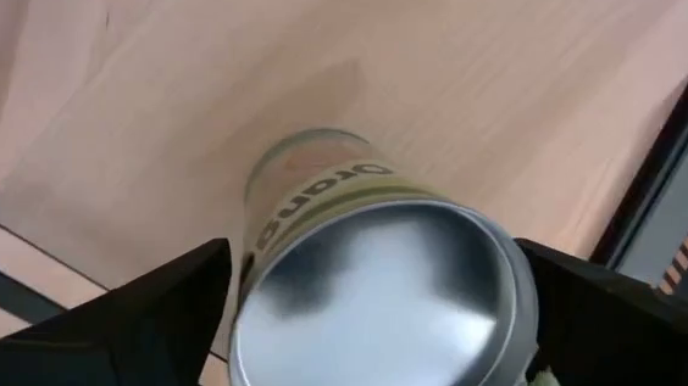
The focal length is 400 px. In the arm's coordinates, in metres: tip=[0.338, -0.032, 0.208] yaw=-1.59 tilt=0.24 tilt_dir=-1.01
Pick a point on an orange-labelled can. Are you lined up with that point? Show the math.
Orange-labelled can: pixel (378, 292)
Spot straight below the gripper: (375, 252)
Error right in the picture ≈ -0.004 m
Error up in the picture ≈ -0.004 m
Picture right, in the arm's axes = (cos(yaw), sin(yaw)) = (cos(-1.59), sin(-1.59)) = (-0.019, -1.000)
Picture up, in the arm's axes = (-sin(yaw), cos(yaw)) = (1.000, -0.019)
Move = error right * picture right + error up * picture up = -0.004 * (-0.019, -1.000) + (-0.004) * (1.000, -0.019) = (-0.004, 0.004) m
New position = tip + move = (0.338, -0.032) + (-0.004, 0.004) = (0.334, -0.028) m
Length of the move = sqrt((-0.004)^2 + 0.004^2) = 0.006 m
Lined up (within 0.02 m)? 0.006 < 0.02, so yes
